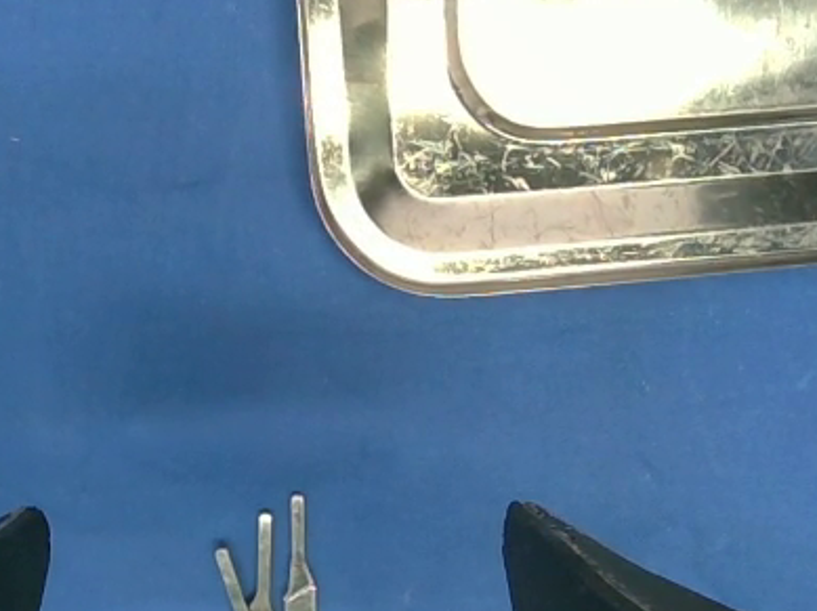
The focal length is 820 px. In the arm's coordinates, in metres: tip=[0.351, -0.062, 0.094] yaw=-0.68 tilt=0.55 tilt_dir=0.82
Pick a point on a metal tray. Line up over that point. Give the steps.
Metal tray: pixel (582, 78)
Spot straight below the gripper: (275, 392)
Error right in the picture ≈ 0.075 m
Error up in the picture ≈ 0.080 m
Picture right, in the arm's axes = (cos(yaw), sin(yaw)) = (cos(-0.68), sin(-0.68)) = (0.778, -0.629)
Picture up, in the arm's axes = (-sin(yaw), cos(yaw)) = (0.629, 0.778)
Move = error right × picture right + error up × picture up = 0.075 × (0.778, -0.629) + 0.080 × (0.629, 0.778) = (0.109, 0.015) m
Target = tip + move = (0.351, -0.062) + (0.109, 0.015) = (0.460, -0.047) m
Length of the move = √(0.109² + 0.015²) = 0.110 m
Lined up before the move (within 0.02 m)? 0.110 ≥ 0.02, so no
